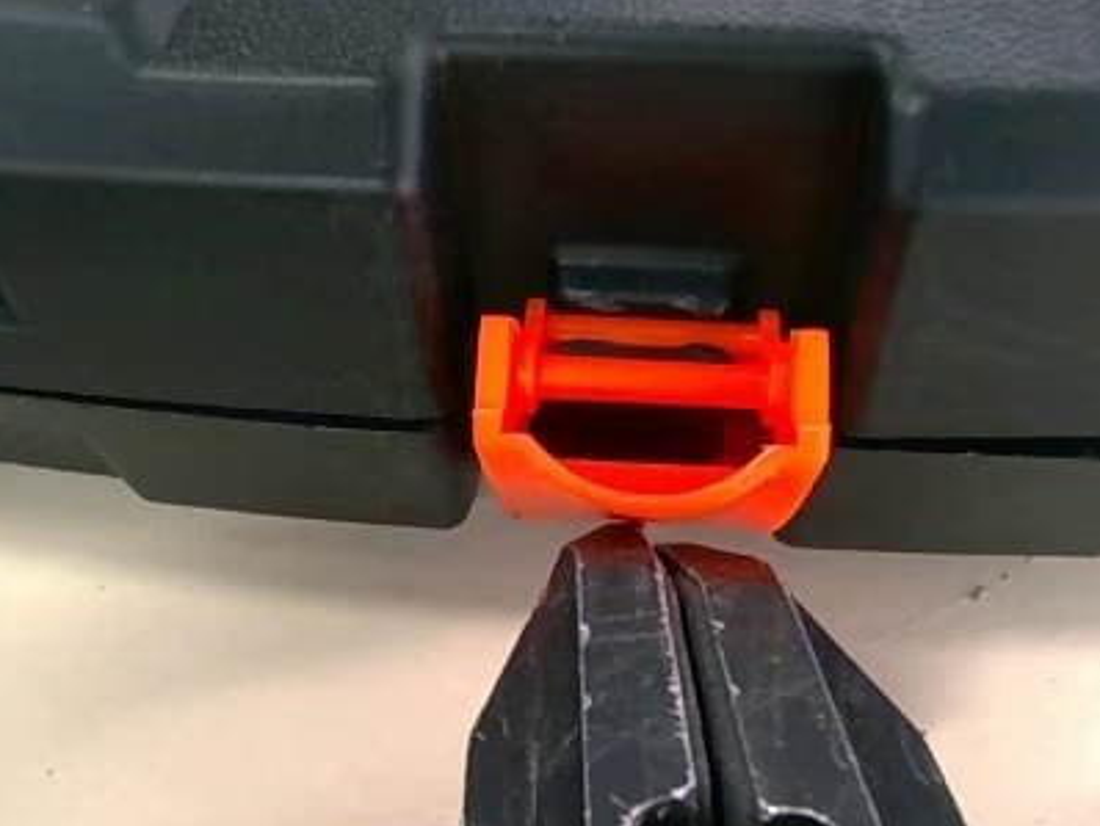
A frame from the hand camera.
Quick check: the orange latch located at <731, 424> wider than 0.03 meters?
No
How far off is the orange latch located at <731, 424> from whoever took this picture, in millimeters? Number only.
91
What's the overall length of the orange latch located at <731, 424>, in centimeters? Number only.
2.8
